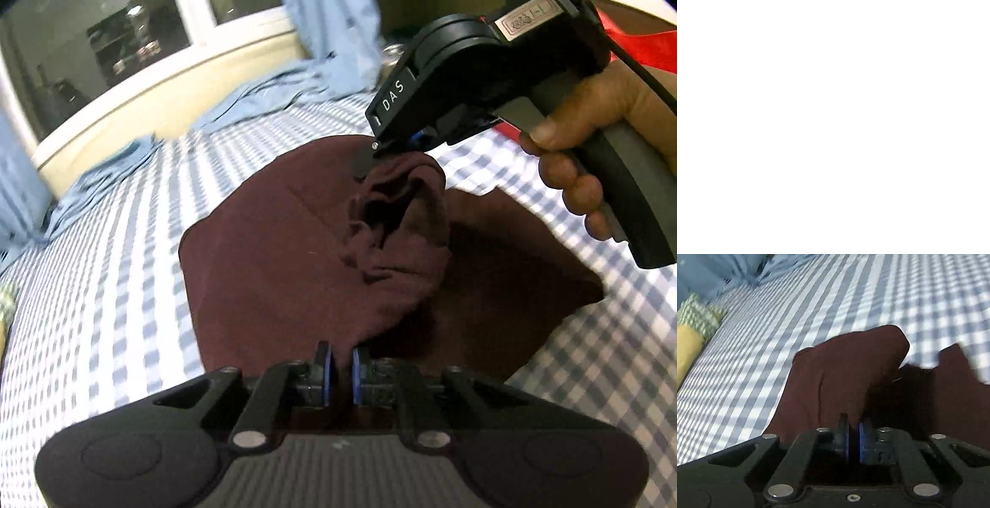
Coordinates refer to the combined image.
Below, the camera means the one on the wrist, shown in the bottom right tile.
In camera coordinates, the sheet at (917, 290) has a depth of 0.50 metres.
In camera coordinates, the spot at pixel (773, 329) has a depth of 0.72 metres.
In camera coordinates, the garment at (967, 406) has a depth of 0.22 metres.
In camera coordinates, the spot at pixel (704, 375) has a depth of 0.78 metres.
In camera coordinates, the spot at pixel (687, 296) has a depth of 1.55 metres.
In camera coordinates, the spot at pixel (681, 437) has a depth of 0.61 metres.
